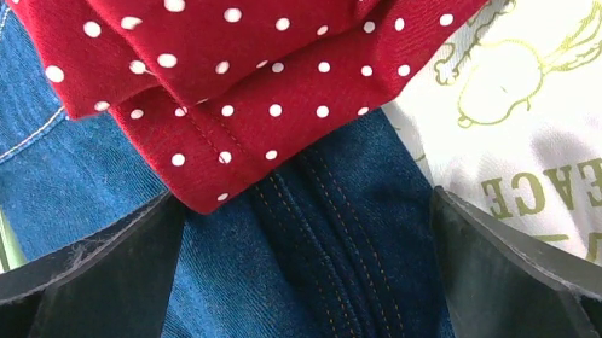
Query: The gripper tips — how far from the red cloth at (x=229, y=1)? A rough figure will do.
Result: Approximately 3 in.
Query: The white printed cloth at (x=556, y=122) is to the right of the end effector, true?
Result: yes
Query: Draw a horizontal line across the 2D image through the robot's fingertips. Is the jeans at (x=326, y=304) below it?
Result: Yes.
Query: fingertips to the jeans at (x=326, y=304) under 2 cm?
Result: no
